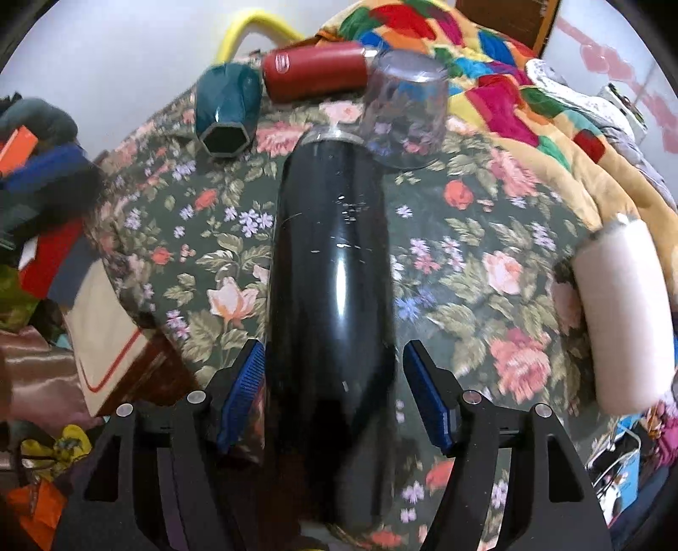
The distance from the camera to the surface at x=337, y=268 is 10.8 cm.
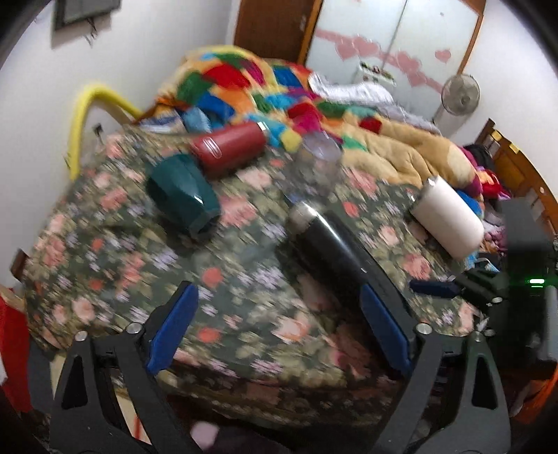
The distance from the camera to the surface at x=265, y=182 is 30.8 cm.
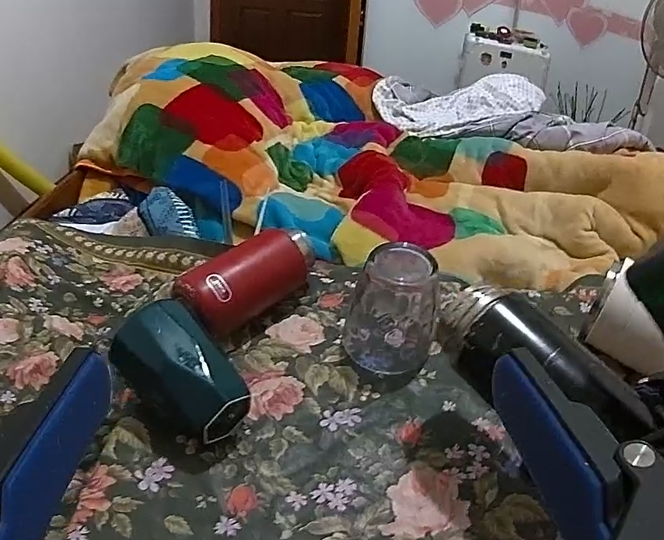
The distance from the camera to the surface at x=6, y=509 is 6.2 cm.
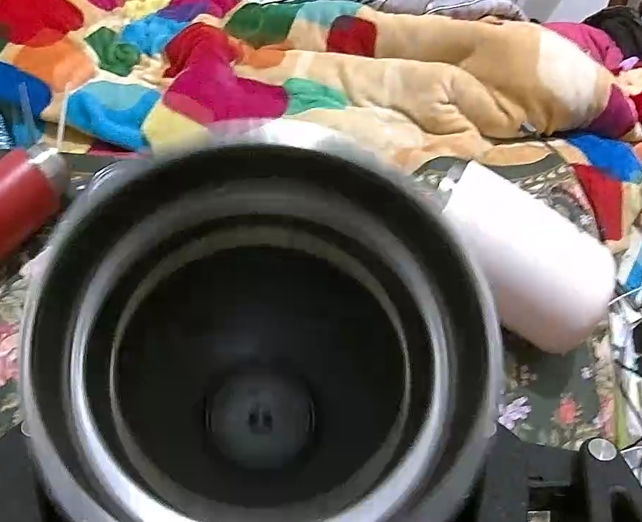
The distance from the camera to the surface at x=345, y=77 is 60.5 cm.
